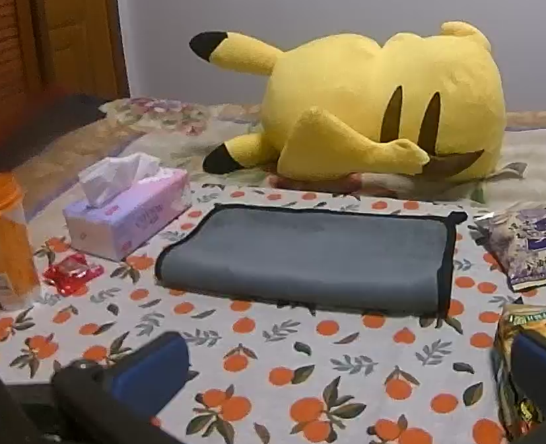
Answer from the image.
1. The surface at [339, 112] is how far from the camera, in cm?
70.3cm
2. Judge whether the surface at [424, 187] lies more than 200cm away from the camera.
No
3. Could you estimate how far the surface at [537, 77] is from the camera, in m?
1.501m
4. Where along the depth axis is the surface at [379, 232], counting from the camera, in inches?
21.8in
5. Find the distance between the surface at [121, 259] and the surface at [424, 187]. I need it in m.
0.451m
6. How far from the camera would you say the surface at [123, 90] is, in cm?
209.7cm
